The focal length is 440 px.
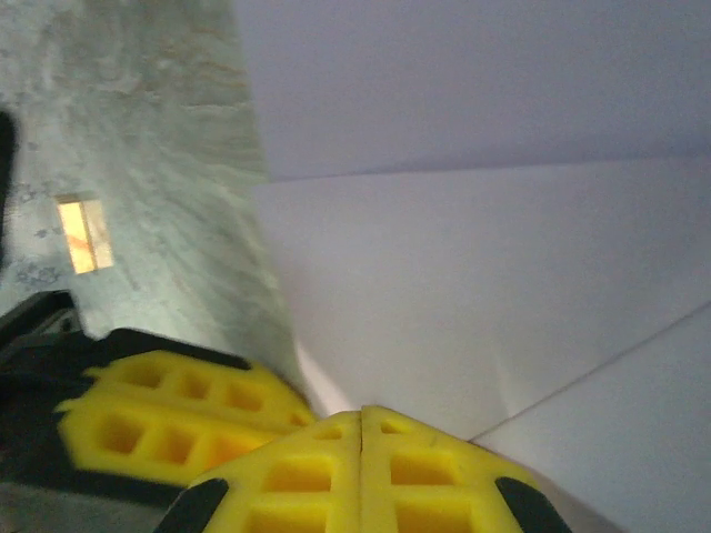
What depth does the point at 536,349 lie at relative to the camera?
0.199 ft

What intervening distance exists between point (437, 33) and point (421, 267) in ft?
0.116

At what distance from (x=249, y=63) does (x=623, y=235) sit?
0.283ft

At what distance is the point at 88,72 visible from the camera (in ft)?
0.715

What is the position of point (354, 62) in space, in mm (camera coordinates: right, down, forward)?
(0, -35, 73)

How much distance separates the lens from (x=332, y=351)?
0.102m

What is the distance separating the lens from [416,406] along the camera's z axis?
84 mm

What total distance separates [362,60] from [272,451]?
6.7cm

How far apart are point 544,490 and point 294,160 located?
0.077m

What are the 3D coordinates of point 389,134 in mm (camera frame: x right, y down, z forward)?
(5, -22, 72)

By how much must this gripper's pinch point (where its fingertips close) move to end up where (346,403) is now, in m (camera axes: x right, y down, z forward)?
(-0.004, -0.003, 0.010)

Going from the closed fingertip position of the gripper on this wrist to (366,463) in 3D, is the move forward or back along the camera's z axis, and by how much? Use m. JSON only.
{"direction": "back", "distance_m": 0.025}

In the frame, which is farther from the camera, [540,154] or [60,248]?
[60,248]

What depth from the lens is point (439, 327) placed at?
74 millimetres

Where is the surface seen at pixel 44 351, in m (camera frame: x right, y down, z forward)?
(-0.077, 0.021, 0.106)

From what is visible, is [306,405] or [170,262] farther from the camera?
[170,262]

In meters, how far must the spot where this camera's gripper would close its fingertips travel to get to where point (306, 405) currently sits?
0.029

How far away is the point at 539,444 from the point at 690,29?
5.4cm

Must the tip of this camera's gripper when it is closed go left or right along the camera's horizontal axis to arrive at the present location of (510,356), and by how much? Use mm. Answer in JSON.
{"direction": "right", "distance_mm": 22}

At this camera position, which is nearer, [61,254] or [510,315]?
[510,315]

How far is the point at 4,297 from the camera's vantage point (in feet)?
1.868

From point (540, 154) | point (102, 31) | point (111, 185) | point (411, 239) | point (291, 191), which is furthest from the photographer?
point (111, 185)

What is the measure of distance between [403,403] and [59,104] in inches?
13.34

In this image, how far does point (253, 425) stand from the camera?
103mm

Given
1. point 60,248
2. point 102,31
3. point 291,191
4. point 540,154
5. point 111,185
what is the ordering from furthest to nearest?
1. point 60,248
2. point 111,185
3. point 102,31
4. point 291,191
5. point 540,154

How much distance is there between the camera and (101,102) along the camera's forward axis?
8.31 inches

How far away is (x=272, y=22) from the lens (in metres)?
0.088
